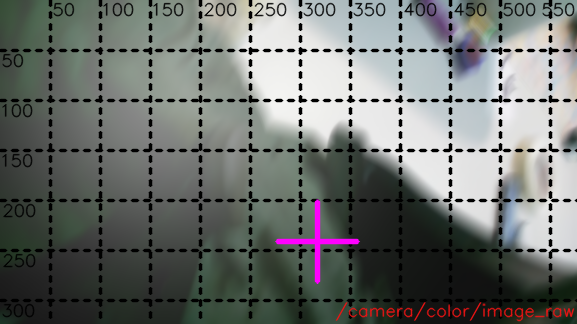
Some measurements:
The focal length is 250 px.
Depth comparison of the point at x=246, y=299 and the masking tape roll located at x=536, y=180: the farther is the masking tape roll located at x=536, y=180.
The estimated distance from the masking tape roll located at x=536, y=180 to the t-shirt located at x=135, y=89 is 53.7 centimeters.
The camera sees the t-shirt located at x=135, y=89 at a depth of 14.2 centimeters.
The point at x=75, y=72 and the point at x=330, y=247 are 20.3 centimeters apart.
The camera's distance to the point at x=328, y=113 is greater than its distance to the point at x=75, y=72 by 10.6 centimeters.
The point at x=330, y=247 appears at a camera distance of 20.0 centimeters.
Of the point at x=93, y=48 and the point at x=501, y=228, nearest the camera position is the point at x=93, y=48.
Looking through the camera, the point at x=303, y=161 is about 20.4 centimeters away.
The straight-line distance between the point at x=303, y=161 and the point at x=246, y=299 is 10.9 centimeters.
